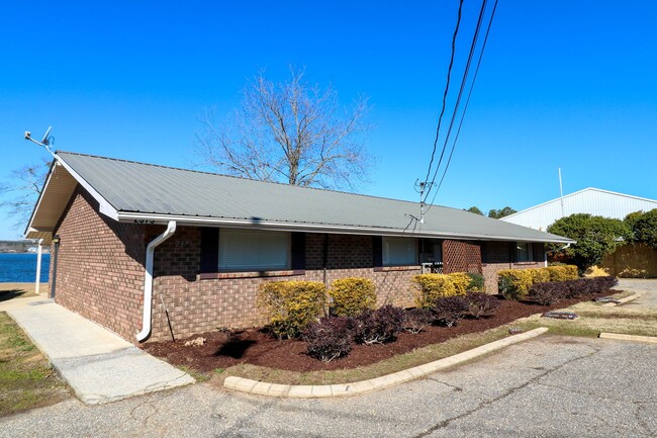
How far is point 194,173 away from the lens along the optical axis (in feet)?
41.6

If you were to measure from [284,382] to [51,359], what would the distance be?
161 inches

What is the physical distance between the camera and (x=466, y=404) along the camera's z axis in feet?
14.9

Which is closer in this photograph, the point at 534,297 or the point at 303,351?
the point at 303,351

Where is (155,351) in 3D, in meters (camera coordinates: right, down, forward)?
(-2.96, 2.26, 6.74)

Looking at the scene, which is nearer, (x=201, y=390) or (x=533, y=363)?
(x=201, y=390)

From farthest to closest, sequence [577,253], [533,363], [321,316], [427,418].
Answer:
[577,253], [321,316], [533,363], [427,418]

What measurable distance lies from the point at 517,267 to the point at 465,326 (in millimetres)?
10473

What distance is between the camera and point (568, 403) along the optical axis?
180 inches

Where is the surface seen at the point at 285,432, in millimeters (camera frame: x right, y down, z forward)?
(-423, 2098, 3889)

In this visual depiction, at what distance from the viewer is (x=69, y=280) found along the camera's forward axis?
1200 centimetres

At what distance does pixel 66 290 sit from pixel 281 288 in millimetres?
8689

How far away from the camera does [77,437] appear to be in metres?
3.88

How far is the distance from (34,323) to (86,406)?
667 centimetres

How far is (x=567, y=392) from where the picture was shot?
4.91 metres

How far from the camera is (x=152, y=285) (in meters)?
7.14

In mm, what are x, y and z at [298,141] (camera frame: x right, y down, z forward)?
(-2114, -5517, 28016)

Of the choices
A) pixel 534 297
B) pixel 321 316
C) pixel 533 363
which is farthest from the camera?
pixel 534 297

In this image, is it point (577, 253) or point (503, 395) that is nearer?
point (503, 395)

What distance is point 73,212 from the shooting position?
39.7ft

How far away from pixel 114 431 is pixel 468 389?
407 centimetres

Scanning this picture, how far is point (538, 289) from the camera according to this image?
41.5 ft

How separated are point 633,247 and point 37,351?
110 feet
